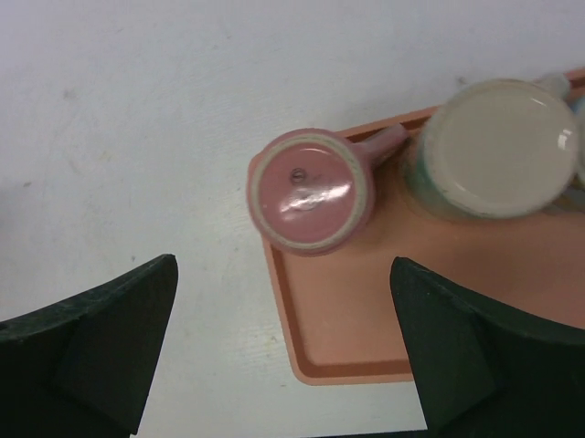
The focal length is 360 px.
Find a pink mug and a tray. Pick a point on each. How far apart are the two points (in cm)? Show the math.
Pink mug: pixel (312, 193), depth ≈ 23.6 cm
Tray: pixel (334, 298), depth ≈ 35.0 cm
Difference in the image plane ≈ 9.9 cm
Depth difference = 35.0 - 23.6 = 11.4 cm
Total distance = sqrt(difference in the image plane^2 + depth difference^2) = sqrt(9.9^2 + 11.4^2) = 15.1 cm
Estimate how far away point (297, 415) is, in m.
0.37
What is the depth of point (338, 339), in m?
0.35
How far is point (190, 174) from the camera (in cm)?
40.2
